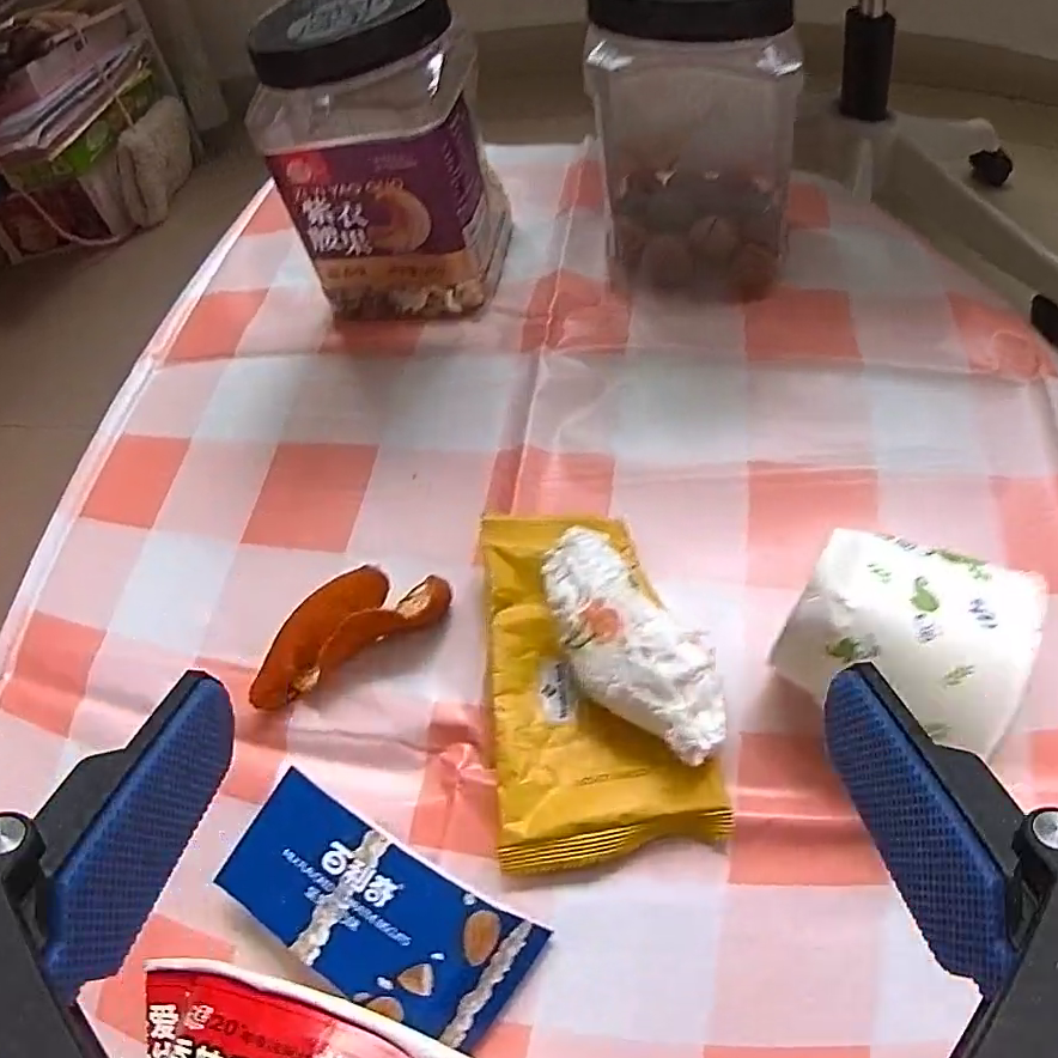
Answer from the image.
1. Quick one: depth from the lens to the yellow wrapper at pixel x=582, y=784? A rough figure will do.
I'd say 23 cm.
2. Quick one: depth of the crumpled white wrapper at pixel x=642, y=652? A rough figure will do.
I'd say 23 cm.
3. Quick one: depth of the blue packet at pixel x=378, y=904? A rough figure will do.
I'd say 21 cm.
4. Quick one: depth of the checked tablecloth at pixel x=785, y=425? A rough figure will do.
I'd say 31 cm.
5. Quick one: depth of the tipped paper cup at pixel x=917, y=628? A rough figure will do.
I'd say 20 cm.
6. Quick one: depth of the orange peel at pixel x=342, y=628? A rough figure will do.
I'd say 27 cm.
